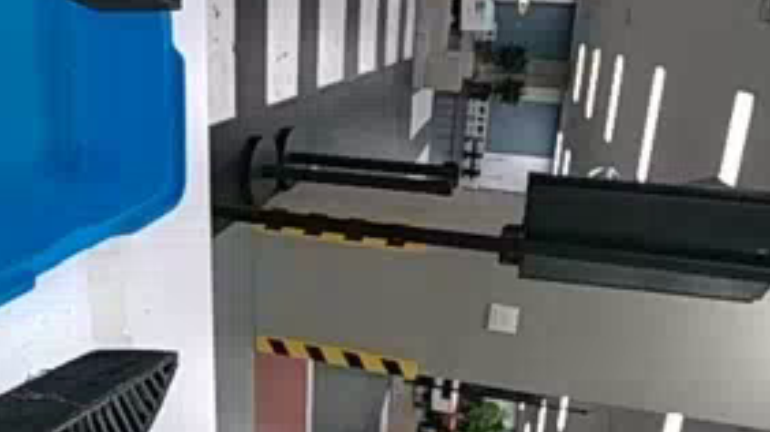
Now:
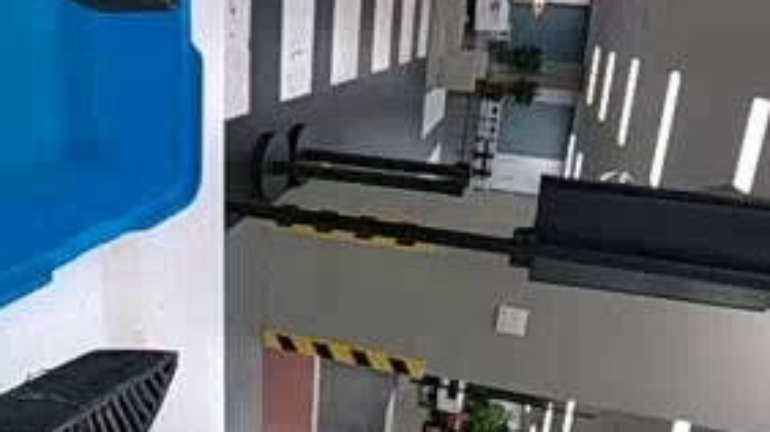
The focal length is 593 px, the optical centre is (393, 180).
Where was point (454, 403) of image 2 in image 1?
[448, 403]
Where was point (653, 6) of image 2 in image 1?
[636, 3]
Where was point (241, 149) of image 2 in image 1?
[228, 153]
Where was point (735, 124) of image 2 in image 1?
[720, 118]
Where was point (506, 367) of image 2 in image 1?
[499, 365]
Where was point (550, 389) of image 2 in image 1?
[544, 386]
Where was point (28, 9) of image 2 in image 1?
[6, 14]
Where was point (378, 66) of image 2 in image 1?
[364, 68]
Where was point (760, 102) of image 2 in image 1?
[743, 96]
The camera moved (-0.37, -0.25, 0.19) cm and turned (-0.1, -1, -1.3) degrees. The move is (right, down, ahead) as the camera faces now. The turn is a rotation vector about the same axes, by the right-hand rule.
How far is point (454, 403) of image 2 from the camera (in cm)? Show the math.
Same point in image 1: (448, 403)
Lens distortion: small
Without the rotation = (448, 403) rotated by (0.1, 1, 1.3) degrees = (453, 404)
Shift in x = 453 − 454 = -1 px, too small to triangulate
Depth ≈ 975.7 cm
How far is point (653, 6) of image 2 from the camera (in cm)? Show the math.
Same point in image 1: (636, 3)
Lens distortion: small
Without the rotation = (636, 3) rotated by (0.1, 1, 1.3) degrees = (652, 6)
Shift in x = 652 − 653 = -1 px, too small to triangulate
Depth ≈ 738.8 cm
